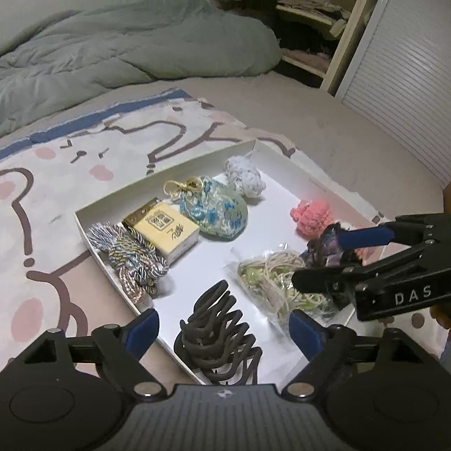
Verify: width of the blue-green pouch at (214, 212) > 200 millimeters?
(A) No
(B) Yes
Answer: (A)
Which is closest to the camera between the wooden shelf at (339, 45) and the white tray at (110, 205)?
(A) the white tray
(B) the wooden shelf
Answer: (A)
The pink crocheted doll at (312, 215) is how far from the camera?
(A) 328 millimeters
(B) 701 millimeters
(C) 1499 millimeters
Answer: (A)
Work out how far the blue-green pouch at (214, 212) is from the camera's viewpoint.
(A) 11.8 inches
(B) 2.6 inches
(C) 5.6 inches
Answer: (A)
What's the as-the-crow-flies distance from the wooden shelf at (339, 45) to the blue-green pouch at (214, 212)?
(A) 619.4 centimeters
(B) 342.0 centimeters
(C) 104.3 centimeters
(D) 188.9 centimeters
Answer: (C)
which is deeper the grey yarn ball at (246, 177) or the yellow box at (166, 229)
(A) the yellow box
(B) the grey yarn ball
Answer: (B)
